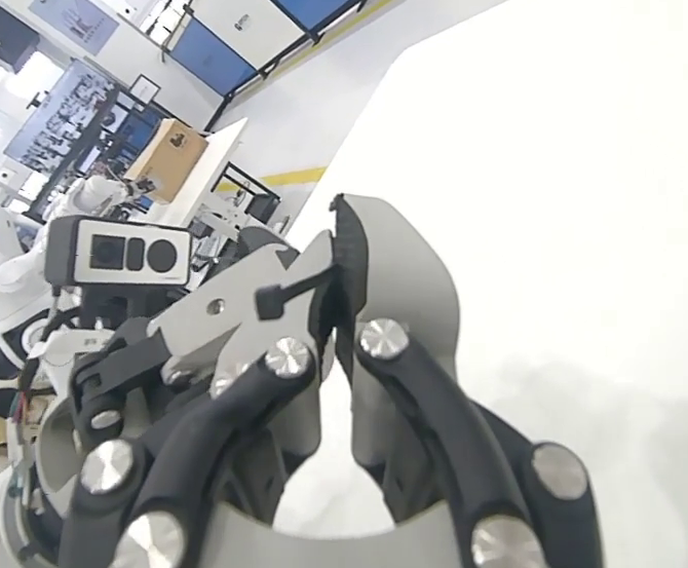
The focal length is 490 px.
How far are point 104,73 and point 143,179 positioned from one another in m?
4.292

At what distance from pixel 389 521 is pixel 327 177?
44.3 cm

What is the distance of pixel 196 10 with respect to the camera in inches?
165.35

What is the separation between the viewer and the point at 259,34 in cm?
410.8

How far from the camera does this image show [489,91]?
42.8 centimetres

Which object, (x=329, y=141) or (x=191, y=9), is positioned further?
(x=191, y=9)

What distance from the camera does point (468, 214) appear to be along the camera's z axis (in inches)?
14.55

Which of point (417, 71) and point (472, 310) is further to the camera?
point (417, 71)

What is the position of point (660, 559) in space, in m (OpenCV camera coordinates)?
(0.125, 0.105, 0.191)

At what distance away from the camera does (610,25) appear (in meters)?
0.343

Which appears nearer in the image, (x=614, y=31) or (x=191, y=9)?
(x=614, y=31)

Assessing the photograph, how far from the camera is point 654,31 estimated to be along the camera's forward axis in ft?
1.007

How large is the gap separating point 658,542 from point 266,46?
4.787 metres

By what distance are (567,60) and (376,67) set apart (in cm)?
237.8

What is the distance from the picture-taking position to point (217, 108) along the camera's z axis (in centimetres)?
538.5

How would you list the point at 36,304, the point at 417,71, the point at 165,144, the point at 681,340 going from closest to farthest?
the point at 681,340
the point at 417,71
the point at 36,304
the point at 165,144

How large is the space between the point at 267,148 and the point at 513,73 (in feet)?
10.247

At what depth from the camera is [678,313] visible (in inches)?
8.77

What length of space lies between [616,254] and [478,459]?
23.2cm

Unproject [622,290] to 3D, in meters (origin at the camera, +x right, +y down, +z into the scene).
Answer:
(0.151, 0.001, 0.248)

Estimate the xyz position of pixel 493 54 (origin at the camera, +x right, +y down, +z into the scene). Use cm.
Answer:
(15.9, -24.1, 45.5)

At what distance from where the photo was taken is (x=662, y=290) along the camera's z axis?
0.763 feet

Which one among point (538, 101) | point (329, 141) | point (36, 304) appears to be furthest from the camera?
point (329, 141)
